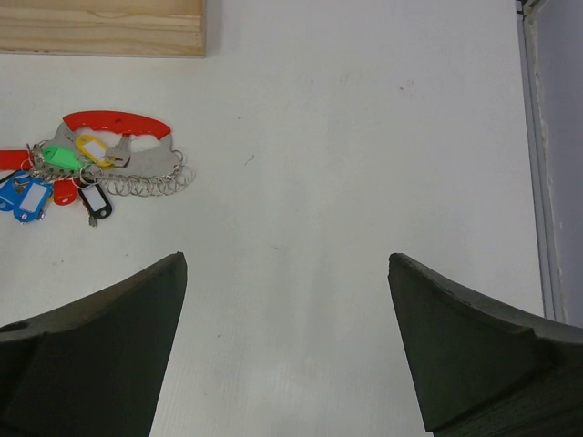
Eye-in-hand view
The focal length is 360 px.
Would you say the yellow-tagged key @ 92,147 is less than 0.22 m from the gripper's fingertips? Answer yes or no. No
